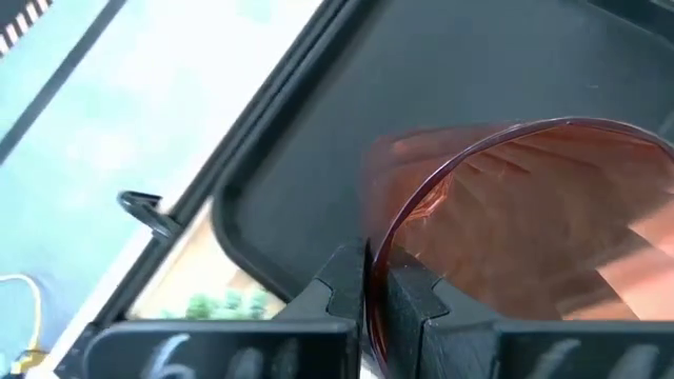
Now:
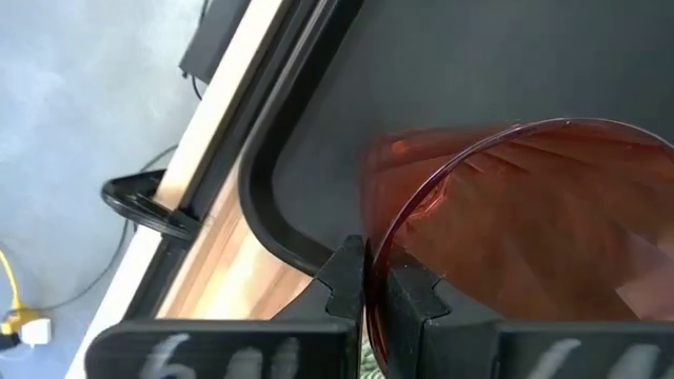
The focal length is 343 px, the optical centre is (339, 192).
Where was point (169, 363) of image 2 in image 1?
on the gripper
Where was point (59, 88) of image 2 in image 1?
[125, 158]
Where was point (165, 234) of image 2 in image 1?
[156, 231]
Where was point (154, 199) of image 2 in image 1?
[153, 208]
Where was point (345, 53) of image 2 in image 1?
[302, 120]
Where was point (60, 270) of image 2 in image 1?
hidden
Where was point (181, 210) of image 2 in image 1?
[169, 216]
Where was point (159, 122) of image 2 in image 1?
hidden
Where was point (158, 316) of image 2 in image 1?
[136, 304]
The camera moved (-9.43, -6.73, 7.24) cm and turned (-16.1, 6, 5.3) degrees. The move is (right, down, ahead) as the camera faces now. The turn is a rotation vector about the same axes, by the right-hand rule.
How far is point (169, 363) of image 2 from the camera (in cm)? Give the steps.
Same point in image 1: it moves with the camera, so can't triangulate
Depth ~ 3.6 cm
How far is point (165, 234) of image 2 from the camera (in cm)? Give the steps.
Same point in image 1: (156, 231)
Lens distortion: small
With the camera's turn undone = (156, 231) rotated by (16.1, -6, -5.3) degrees = (107, 153)
Parallax in y = 153 - 234 = -81 px
Pixels from centre = 153 - 192 = -39 px
Depth = (focal length * move down - pixels from centre * move ahead) / parallax = (343 * (-6.73) - (-39) * 7.24) / (-81) = (-2308.39 - (-282.36)) / (-81) = -2026.03 / (-81) = 25.0 cm
